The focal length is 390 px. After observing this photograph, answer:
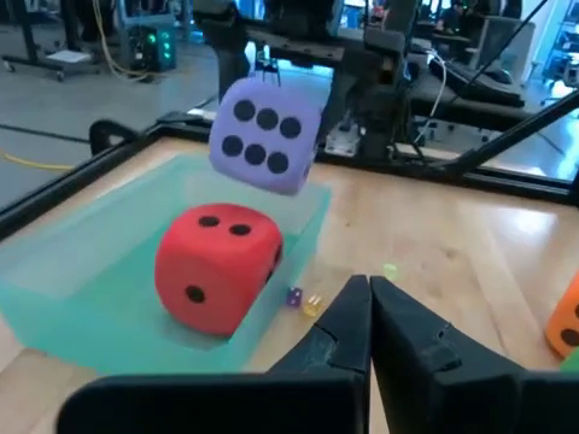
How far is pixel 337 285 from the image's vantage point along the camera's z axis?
0.391m

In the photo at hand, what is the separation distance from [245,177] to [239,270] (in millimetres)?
76

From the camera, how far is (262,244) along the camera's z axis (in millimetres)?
307

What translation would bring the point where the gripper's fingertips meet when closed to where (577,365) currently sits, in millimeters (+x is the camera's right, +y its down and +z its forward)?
(177, 83, 140)

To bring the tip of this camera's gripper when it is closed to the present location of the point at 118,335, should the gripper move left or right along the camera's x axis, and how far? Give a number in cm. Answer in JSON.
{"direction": "left", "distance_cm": 12.5}

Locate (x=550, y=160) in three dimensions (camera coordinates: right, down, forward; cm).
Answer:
(218.4, -47.1, 304.4)

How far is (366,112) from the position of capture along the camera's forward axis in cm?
63.9

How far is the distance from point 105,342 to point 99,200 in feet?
0.536

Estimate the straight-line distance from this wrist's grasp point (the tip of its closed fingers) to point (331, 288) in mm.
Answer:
284

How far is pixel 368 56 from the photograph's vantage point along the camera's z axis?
30.3 centimetres

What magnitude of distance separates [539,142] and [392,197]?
3657 millimetres

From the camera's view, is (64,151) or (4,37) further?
(4,37)

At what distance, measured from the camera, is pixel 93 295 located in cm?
35.6

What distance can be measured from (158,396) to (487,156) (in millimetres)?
675

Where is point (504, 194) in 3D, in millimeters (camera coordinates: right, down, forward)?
(364, -38, 624)

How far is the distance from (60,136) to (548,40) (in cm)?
463.1

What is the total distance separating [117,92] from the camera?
13.029ft

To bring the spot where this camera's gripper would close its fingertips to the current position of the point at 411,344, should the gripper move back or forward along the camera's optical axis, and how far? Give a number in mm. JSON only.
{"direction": "back", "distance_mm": 42}

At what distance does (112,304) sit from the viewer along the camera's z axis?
348 millimetres

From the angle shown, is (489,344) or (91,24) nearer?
(489,344)

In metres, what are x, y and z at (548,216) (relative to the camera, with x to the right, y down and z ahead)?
(0.403, -0.001, 0.568)

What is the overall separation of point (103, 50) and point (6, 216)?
16.438ft

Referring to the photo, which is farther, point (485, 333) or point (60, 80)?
point (60, 80)

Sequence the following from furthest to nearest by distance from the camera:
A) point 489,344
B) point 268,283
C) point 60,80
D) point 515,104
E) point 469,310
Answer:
point 60,80, point 515,104, point 469,310, point 489,344, point 268,283

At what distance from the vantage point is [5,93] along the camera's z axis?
3584 mm

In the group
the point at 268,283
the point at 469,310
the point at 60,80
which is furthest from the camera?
the point at 60,80

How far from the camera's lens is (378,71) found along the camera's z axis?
31.8cm
